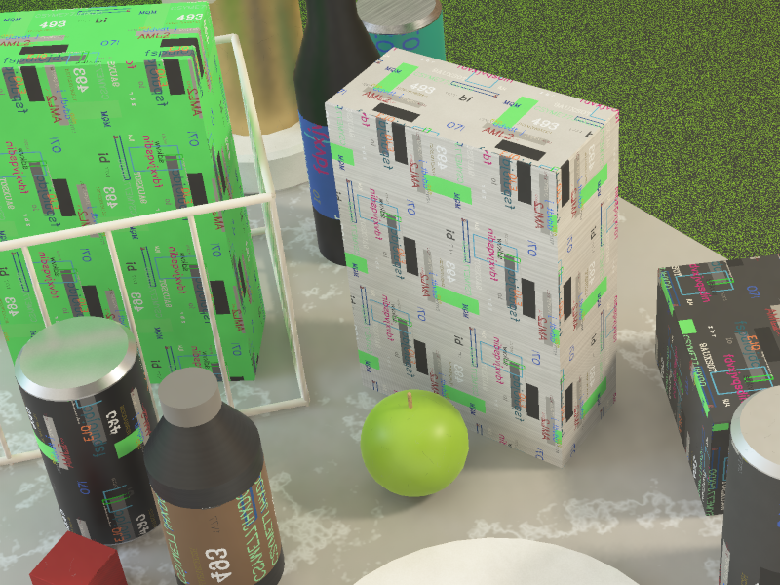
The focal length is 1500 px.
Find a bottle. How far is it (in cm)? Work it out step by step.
Position in the image: (212, 487)
Edges: (152, 492), (265, 469)
Size in the image = √((265 - 152)² + (492 - 469)²) = 115 px
Physical size ≈ 5.8 cm
Distance = focal length · physical size / size in the image = 1500 · 5.8 / 115 = 75.7 cm
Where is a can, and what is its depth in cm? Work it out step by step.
Position in the image: (92, 425)
Edges: (62, 320), (135, 538)
Size in the image = √((135 - 62)² + (538 - 320)²) = 230 px
Physical size ≈ 13.2 cm
Distance = focal length · physical size / size in the image = 1500 · 13.2 / 230 = 86.1 cm
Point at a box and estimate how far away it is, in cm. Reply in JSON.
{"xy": [121, 154], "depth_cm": 84.4}
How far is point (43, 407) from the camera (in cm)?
78.5
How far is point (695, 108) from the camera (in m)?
2.504
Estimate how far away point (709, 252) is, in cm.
101.1
